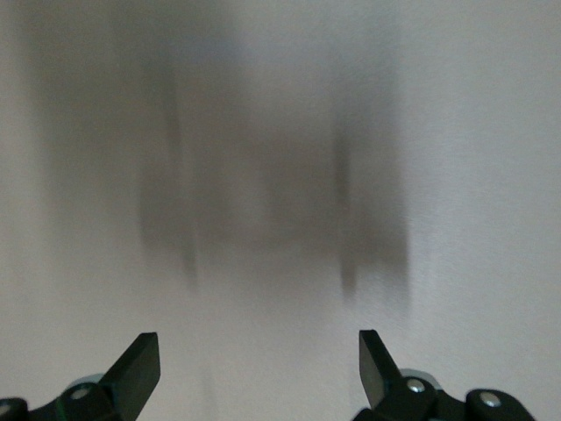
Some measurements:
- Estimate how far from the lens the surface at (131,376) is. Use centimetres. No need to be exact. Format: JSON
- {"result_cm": 12}
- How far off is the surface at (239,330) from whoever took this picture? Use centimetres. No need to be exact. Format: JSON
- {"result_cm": 20}
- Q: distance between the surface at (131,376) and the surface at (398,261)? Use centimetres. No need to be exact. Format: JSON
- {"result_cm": 13}
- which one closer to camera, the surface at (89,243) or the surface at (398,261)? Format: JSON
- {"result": "surface at (398,261)"}
